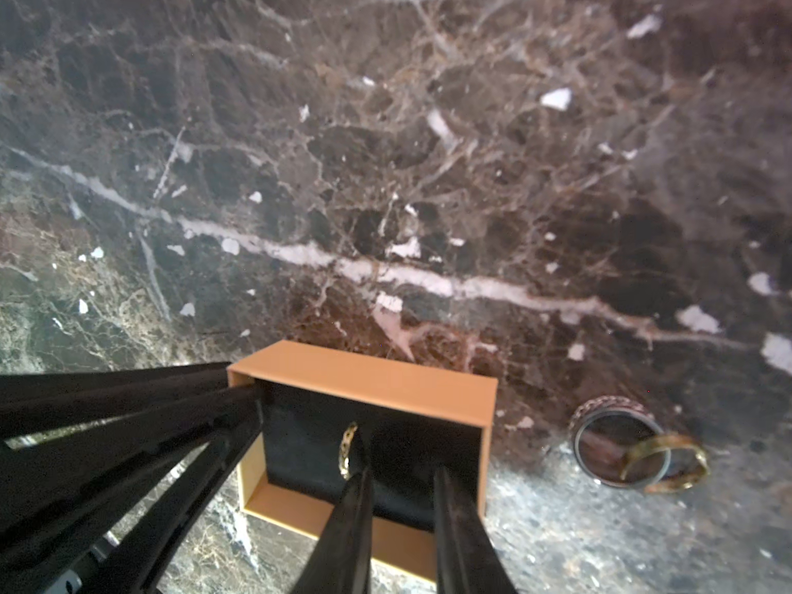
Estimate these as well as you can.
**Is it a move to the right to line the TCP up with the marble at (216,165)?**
No.

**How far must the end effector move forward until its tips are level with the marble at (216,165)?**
0.065 m.

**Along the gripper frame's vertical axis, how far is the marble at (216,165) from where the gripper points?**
Up by 0.071 m.

